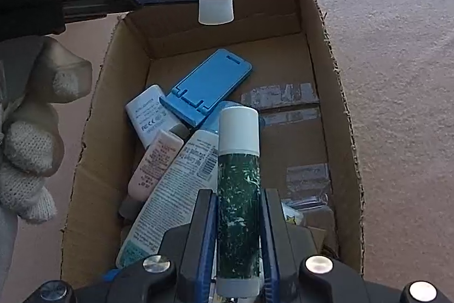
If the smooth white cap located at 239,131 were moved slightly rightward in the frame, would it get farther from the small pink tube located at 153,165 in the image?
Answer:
Yes.
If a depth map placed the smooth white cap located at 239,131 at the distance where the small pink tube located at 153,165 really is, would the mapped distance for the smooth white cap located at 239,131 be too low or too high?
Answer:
Too high.
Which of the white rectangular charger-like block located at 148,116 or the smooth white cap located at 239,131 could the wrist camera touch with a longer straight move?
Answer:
The white rectangular charger-like block.
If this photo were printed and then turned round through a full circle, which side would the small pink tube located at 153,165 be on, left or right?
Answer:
Left.
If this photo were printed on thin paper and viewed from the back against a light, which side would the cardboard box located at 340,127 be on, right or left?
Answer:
Left.
